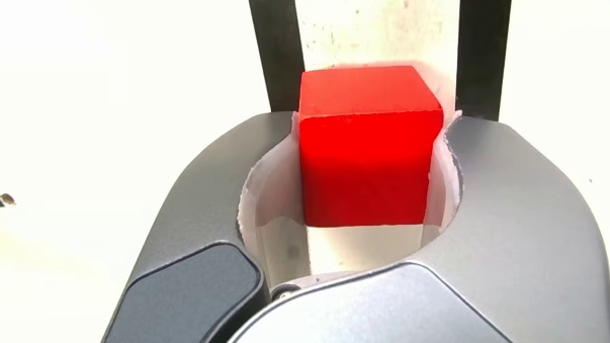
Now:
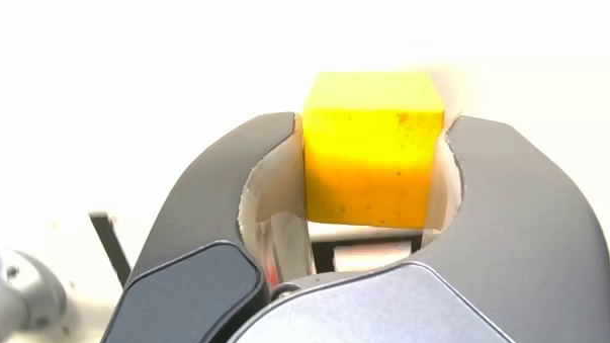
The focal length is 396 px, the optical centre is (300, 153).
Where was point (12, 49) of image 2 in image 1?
out of view
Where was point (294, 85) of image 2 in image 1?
out of view
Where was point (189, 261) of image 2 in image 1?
on the gripper
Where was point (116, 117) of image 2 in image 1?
out of view
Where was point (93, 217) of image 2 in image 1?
out of view
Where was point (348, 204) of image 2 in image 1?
moved
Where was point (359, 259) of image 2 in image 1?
[347, 7]
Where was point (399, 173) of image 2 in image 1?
moved
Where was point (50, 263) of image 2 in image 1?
out of view
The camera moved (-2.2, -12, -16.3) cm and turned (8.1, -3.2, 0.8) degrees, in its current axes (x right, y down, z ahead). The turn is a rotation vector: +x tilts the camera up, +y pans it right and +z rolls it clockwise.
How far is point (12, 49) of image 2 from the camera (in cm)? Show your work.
Match in image 1: out of view, so can't triangulate
Depth: about 29.3 cm
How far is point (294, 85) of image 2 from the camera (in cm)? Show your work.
Match in image 1: out of view, so can't triangulate
Depth: about 27.2 cm
